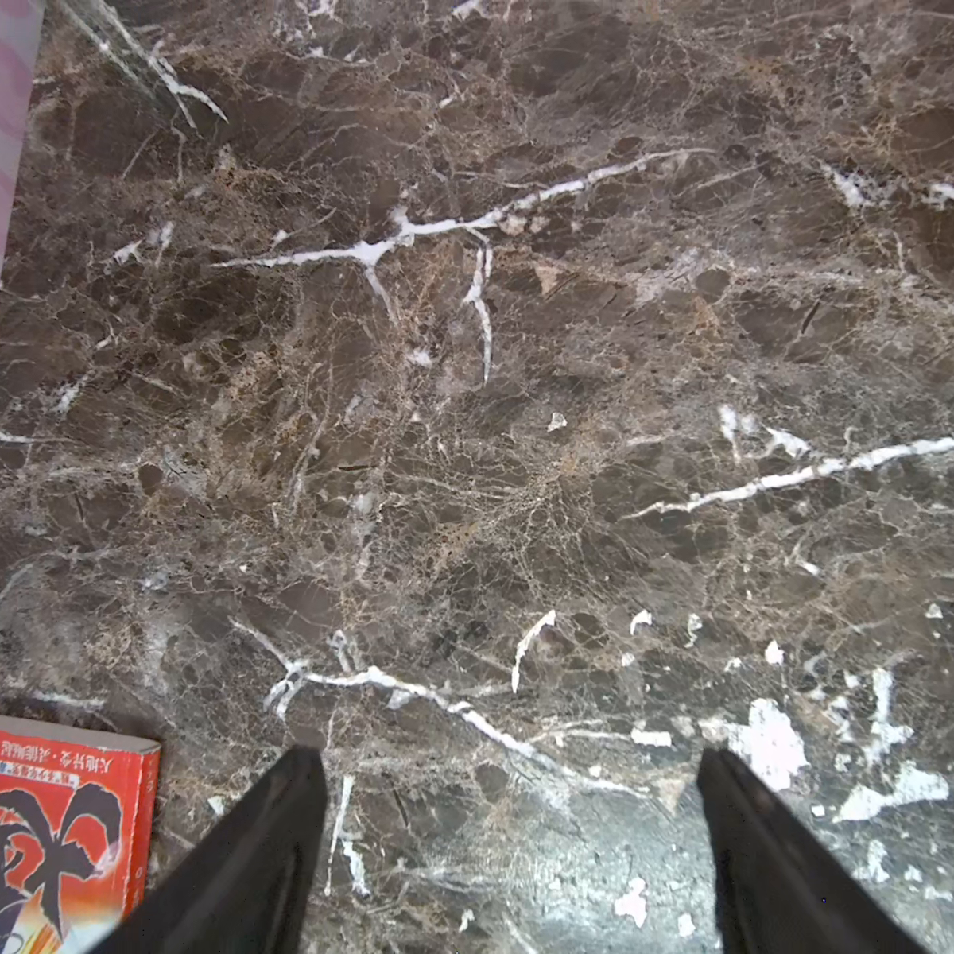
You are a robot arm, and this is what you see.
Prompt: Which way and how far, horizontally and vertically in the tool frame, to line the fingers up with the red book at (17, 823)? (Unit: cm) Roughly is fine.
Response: Move 26 centimetres left and 19 centimetres down.

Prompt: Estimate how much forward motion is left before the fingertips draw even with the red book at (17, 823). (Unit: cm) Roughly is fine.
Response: 11 centimetres ahead.

